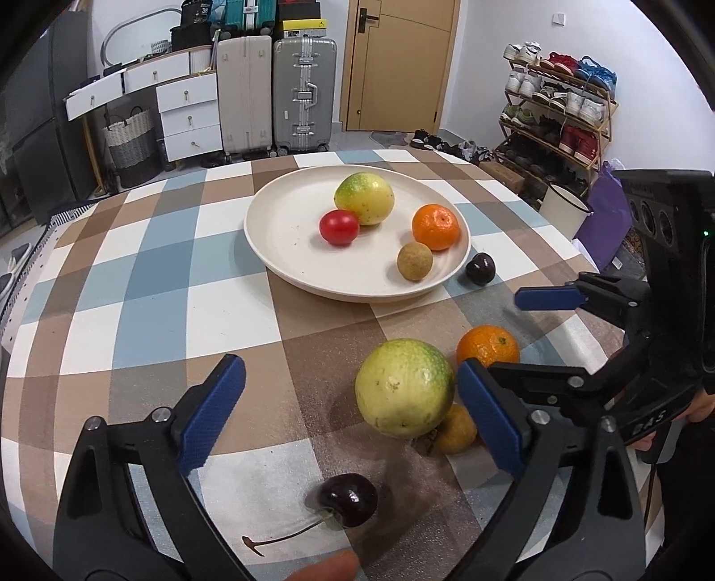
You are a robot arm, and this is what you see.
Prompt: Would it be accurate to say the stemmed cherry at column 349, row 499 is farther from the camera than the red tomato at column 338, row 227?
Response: No

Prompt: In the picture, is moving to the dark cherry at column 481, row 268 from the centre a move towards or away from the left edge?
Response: Away from

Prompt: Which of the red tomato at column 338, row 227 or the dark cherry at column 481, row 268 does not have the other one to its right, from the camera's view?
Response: The dark cherry

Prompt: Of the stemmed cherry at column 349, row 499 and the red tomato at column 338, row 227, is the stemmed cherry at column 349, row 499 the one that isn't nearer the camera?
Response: No

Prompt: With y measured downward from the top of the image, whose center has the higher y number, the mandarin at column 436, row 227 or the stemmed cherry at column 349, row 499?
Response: The stemmed cherry

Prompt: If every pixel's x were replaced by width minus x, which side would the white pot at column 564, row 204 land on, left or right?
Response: Left

